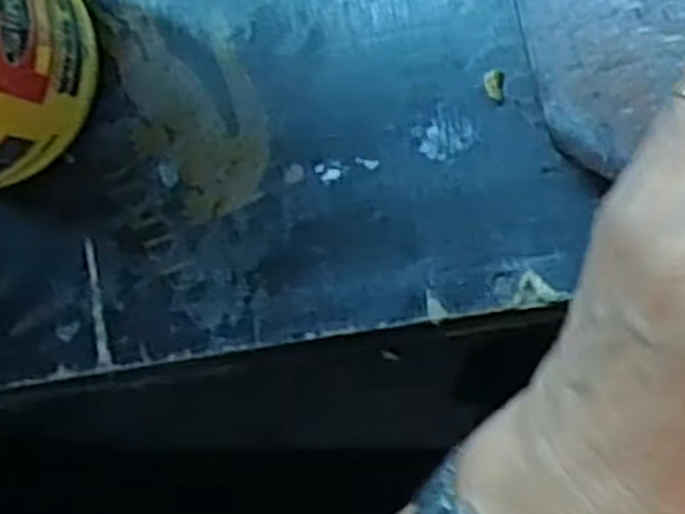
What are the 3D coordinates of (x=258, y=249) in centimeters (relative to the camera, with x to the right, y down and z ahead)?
(-2.7, -0.2, 37.8)

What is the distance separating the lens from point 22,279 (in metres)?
0.422

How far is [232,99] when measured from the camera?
388 millimetres

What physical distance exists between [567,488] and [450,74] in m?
0.191

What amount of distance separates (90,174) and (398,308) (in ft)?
0.438

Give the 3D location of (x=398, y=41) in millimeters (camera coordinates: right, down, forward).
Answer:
(23, -77, 359)

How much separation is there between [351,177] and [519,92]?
70 millimetres

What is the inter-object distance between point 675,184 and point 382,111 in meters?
0.196

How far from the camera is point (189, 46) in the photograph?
396mm

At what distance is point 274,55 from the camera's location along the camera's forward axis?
14.95 inches

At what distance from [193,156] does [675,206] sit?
0.252 metres

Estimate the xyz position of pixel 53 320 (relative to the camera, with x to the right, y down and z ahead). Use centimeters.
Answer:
(-10.4, 2.6, 41.4)

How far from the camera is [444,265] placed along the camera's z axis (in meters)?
0.345

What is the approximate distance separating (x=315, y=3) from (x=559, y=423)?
0.221 metres

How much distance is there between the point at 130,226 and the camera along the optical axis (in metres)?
0.401

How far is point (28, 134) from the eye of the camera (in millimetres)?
381

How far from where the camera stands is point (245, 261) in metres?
0.380

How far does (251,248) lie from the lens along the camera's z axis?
14.95 inches
